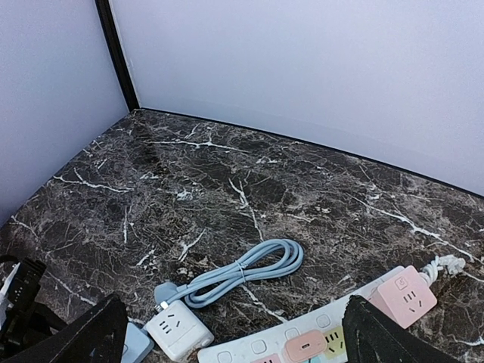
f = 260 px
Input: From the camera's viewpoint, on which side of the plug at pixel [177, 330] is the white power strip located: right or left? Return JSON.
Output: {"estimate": "right"}
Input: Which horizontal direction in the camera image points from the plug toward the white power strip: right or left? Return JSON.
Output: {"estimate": "right"}
